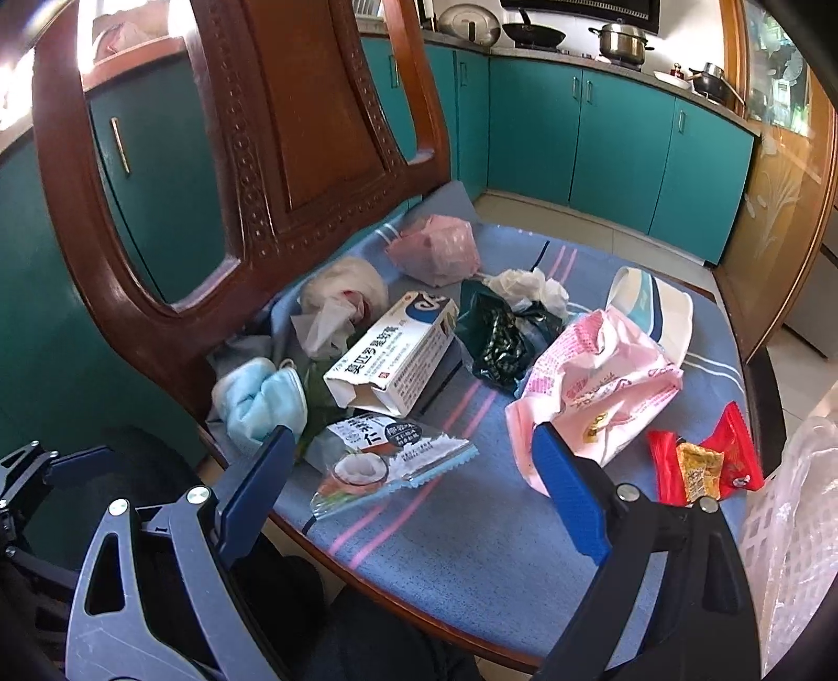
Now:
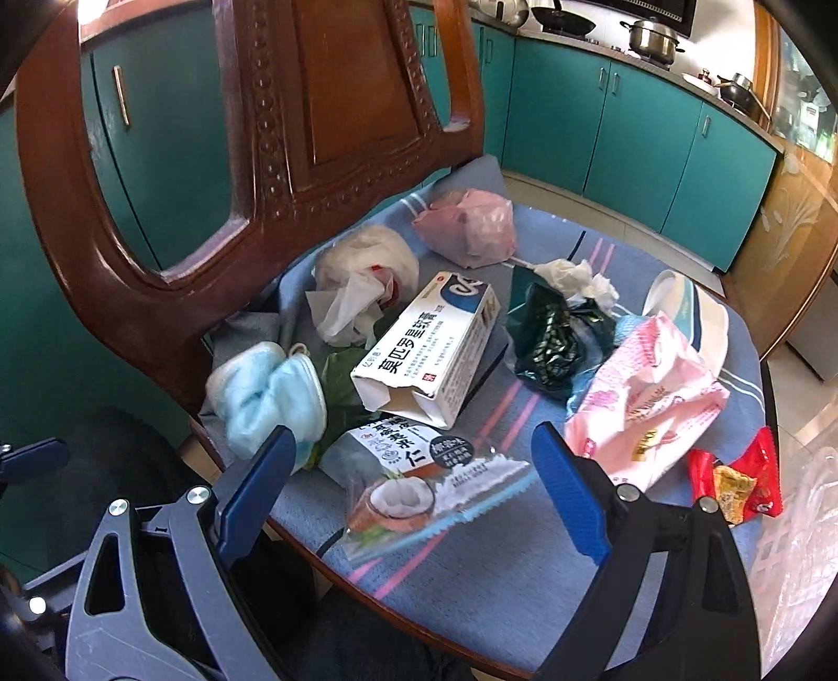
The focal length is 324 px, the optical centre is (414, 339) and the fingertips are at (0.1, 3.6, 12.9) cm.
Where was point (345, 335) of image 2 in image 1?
[325, 350]
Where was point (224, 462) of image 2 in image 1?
[227, 461]
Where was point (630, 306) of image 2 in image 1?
[591, 305]
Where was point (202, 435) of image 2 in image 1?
[208, 441]
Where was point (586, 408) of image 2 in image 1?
[527, 395]
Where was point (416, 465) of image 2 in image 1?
[373, 444]
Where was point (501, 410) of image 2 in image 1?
[462, 406]
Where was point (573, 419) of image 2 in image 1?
[515, 406]
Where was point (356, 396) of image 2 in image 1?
[331, 397]
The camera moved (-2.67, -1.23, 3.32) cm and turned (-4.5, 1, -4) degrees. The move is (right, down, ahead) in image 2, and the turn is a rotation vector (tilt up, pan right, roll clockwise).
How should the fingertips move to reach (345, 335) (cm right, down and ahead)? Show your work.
Same point in image 1: (325, 350)
Lens distortion: too large to triangulate
Depth by eye ≈ 19.2 cm
Right of the camera = (x - centre x) · depth / focal length = (345 - 414) · 19.2 / 324 = -4.1 cm
Down from the camera = (y - centre y) · depth / focal length = (335 - 339) · 19.2 / 324 = -0.2 cm
From the fingertips = (right, down, depth) - fingertips = (-4.1, -0.2, 19.2) - (0.1, 3.6, 12.9) = (-4.2, -3.8, 6.3) cm
Between the fingers? no
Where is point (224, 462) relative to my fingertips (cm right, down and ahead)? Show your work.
Same point in image 1: (227, 461)
Lens distortion: noticeable, but triangulation still works here
With the camera's turn undone = (227, 461) rotated by (4.5, -1, 4) degrees = (217, 421)
Disparity in y = 421 - 462 = -41 px
Pixels from centre = 421 - 339 = 82 px
Depth = (focal length · move down - pixels from centre · move ahead) / disparity = (324 · (-1.23) - 82 · 3.32) / (-41) = (-398.52 - 272.24) / (-41) = -670.76 / (-41) = 16.4 cm
Right of the camera ≈ -11.7 cm
Down from the camera ≈ 7.6 cm
From the fingertips = (right, down, depth) - fingertips = (-11.7, 7.6, 16.4) - (0.1, 3.6, 12.9) = (-11.8, 4.0, 3.5) cm
Between the fingers? no
